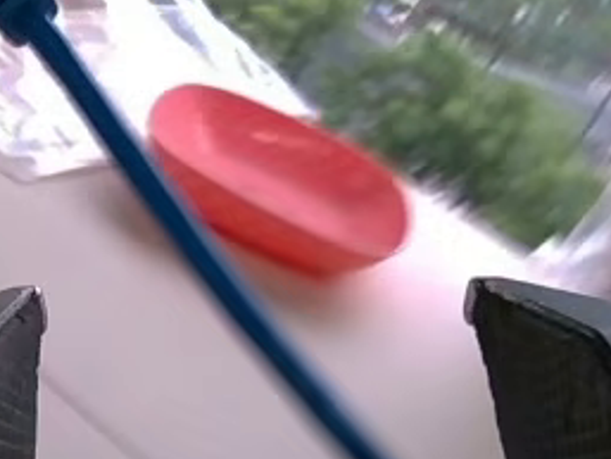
Prompt: Need depth of point (67, 241) from the camera. Tell me briefly.
Response: About 41.3cm.

Prompt: Need depth of point (588, 455) from the camera. Tell me briefly.
Response: About 7.9cm.

Prompt: Need depth of point (569, 436) from the camera. Tell me briefly.
Response: About 8.3cm.

Prompt: Need depth of point (205, 127) from the camera. Tell me briefly.
Response: About 58.0cm.

Prompt: Need depth of point (500, 362) from the camera. Tell me briefly.
Response: About 10.0cm.

Prompt: Need depth of point (588, 322) from the camera. Tell me briefly.
Response: About 8.5cm.

Prompt: How much is the distance from point (588, 455) to point (67, 241)? Tell me briefly.
Response: approx 35.8cm

Prompt: Estimate how far point (55, 205) lies from point (569, 436) in the physical scene. Tell me briefly.
Response: I get 38.2cm.

